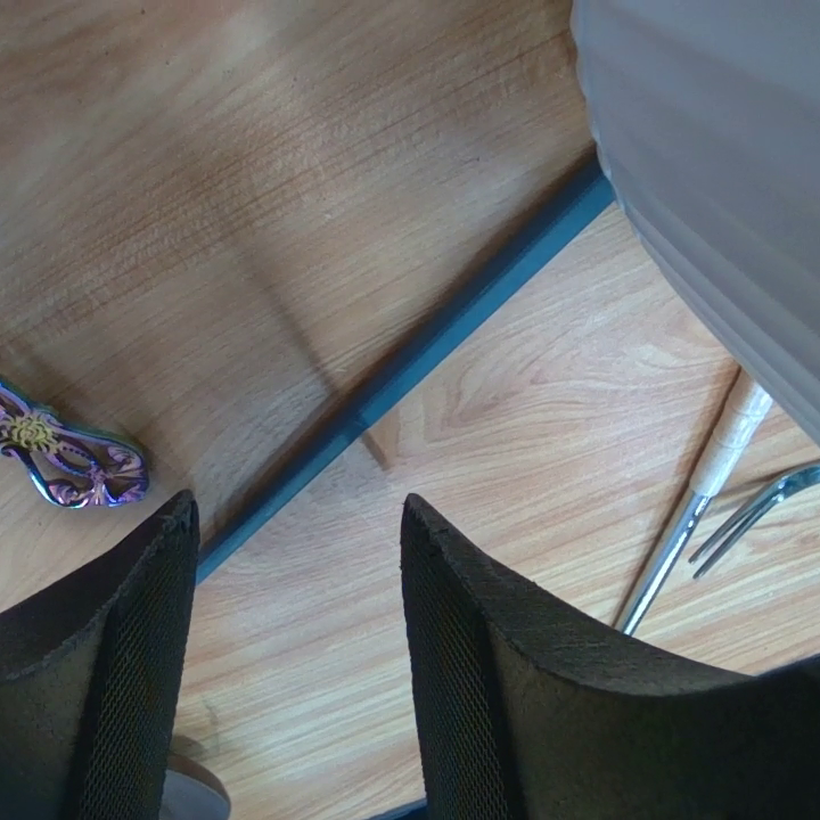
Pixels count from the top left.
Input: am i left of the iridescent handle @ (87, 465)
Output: no
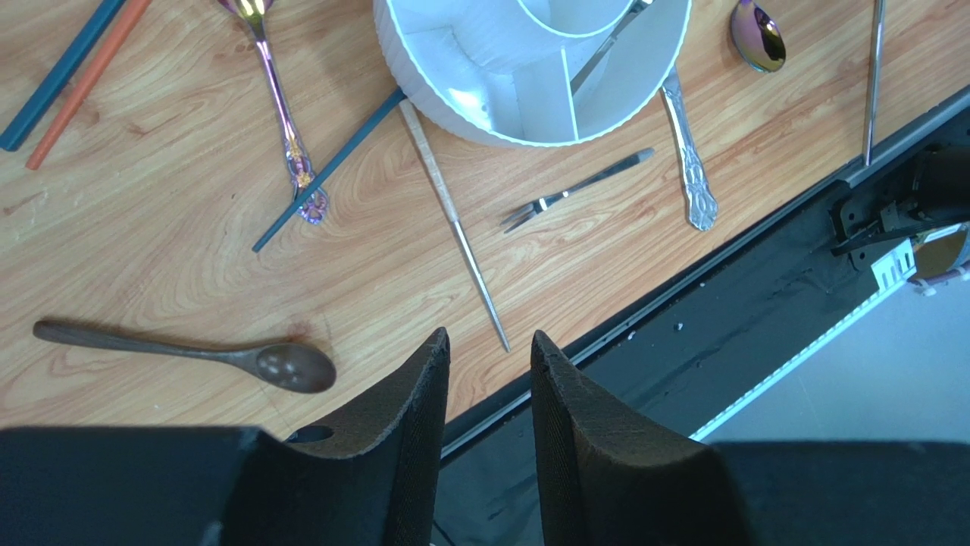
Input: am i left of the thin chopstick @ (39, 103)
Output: no
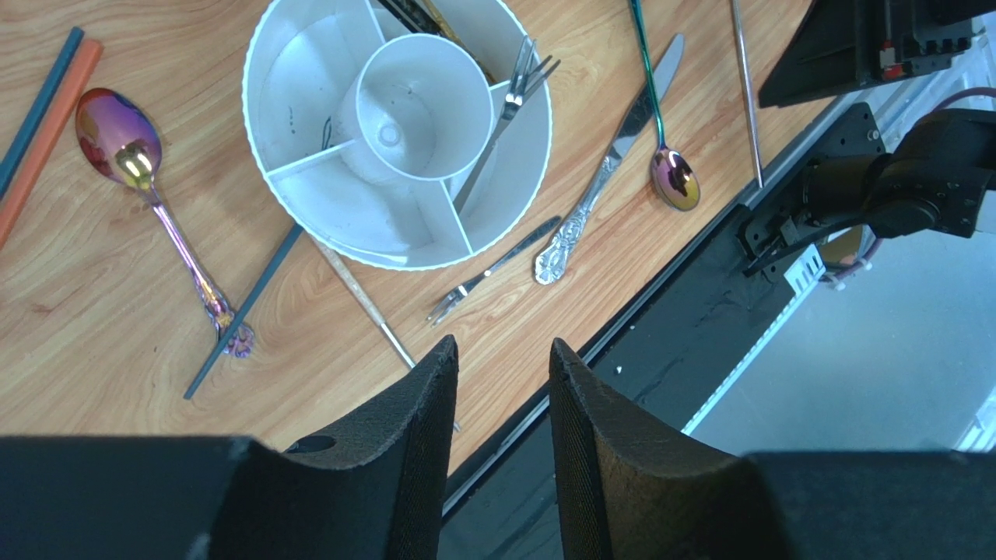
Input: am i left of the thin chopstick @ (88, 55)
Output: no
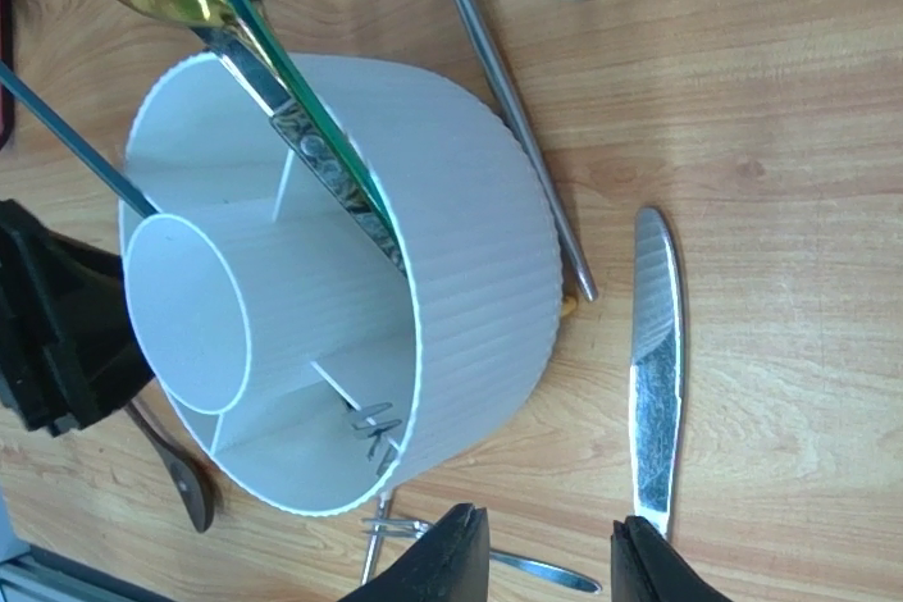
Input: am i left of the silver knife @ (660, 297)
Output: yes
